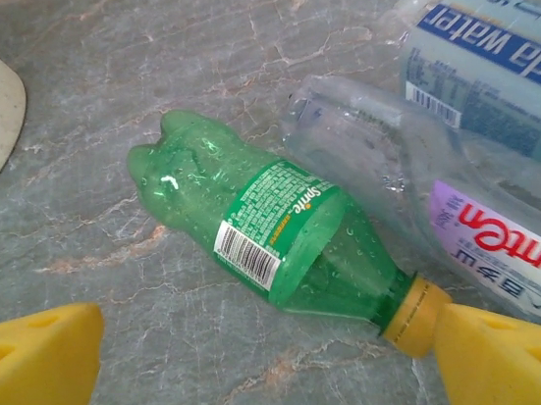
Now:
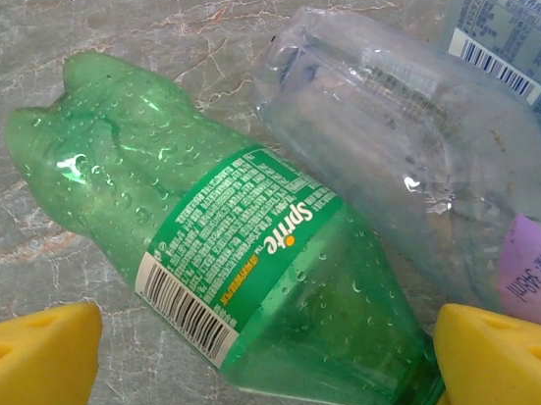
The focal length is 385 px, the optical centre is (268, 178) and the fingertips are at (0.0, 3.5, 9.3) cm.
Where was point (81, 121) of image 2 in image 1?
[177, 150]
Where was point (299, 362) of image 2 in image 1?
[319, 278]
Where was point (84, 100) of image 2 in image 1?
[180, 137]
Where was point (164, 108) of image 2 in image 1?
[226, 140]
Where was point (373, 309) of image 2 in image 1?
[361, 246]
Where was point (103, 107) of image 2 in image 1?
[190, 141]
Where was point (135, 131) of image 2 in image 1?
[209, 154]
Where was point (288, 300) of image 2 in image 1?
[308, 238]
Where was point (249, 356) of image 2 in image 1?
[288, 276]
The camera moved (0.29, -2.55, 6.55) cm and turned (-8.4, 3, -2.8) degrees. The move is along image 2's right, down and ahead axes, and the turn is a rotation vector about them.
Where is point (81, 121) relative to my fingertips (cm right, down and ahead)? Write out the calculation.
In image 1: (177, 150)
Lens distortion: small
Without the rotation = (177, 150) rotated by (8.4, -3, 2.8) degrees = (156, 86)
Parallax in x = 156 − 81 = 75 px
Pixels from centre = 156 − 268 = -112 px
Depth = (focal length × move right − pixels from centre × move ahead) ÷ parallax = (385 × 0.29 − (-112) × 6.55) ÷ 75 = (111.65 − (-733.6)) ÷ 75 = 845.25 ÷ 75 = 11.3 cm
Right of the camera = (x − centre x) × depth ÷ focal length = (81 − 268) × 11.3 ÷ 385 = -5.5 cm
Down from the camera = (y − centre y) × depth ÷ focal length = (121 − 178) × 11.3 ÷ 385 = -1.7 cm
Offset = (right, down, depth) − fingertips = (-5.5, -1.7, 11.3) − (0.0, 3.5, 9.3) = (-5.5, -5.2, 2.0) cm
Between the fingers? no
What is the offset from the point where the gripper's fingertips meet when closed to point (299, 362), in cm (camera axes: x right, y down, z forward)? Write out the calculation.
In image 1: (319, 278)
Lens distortion: small
Without the rotation = (319, 278) rotated by (8.4, -3, 2.8) degrees = (294, 221)
Parallax in y = 221 − 362 = -141 px
Pixels from centre = 221 − 178 = 43 px
Depth = (focal length × move down − pixels from centre × move ahead) ÷ parallax = (385 × (-2.55) − 43 × 6.55) ÷ (-141) = (-981.75 − 281.65) ÷ (-141) = -1263.4 ÷ (-141) = 9.0 cm
Right of the camera = (x − centre x) × depth ÷ focal length = (299 − 268) × 9.0 ÷ 385 = 0.7 cm
Down from the camera = (y − centre y) × depth ÷ focal length = (362 − 178) × 9.0 ÷ 385 = 4.3 cm
Offset = (right, down, depth) − fingertips = (0.7, 4.3, 9.0) − (0.0, 3.5, 9.3) = (0.7, 0.8, -0.3) cm
Between the fingers? yes
